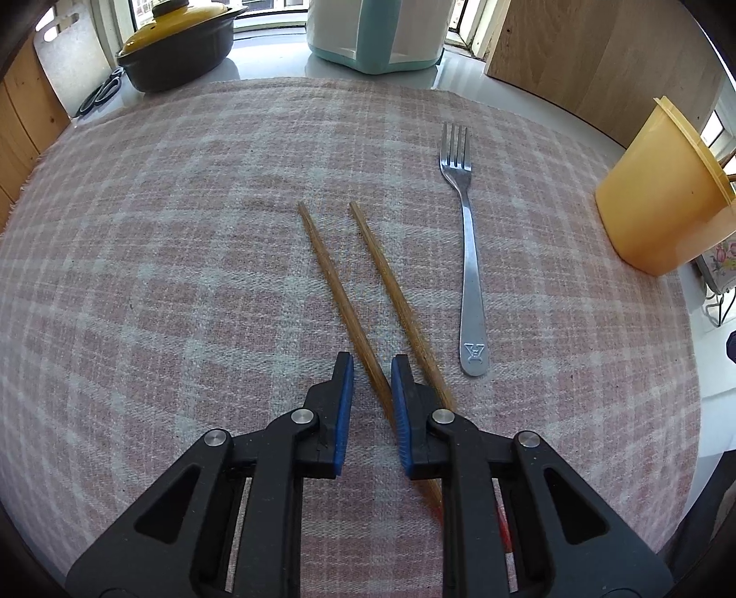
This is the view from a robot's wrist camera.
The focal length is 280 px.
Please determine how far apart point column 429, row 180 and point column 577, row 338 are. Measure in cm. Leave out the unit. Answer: 14.6
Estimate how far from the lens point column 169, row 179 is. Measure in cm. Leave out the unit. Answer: 15.6
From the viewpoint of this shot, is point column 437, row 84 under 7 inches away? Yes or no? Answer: no
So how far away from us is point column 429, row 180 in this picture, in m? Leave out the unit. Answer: 0.178
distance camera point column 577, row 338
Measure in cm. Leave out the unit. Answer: 14.7
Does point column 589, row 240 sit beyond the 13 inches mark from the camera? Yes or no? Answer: no
